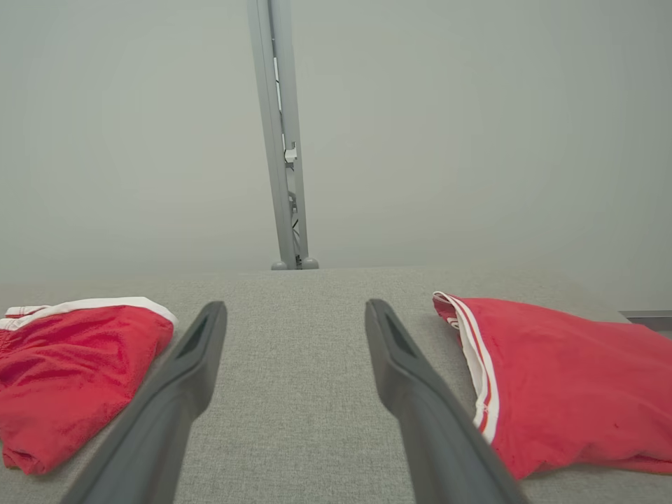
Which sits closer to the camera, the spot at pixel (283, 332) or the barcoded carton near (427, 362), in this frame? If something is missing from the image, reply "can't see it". can't see it
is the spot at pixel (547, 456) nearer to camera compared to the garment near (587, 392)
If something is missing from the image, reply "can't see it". Yes.
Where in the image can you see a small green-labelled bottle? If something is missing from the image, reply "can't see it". can't see it
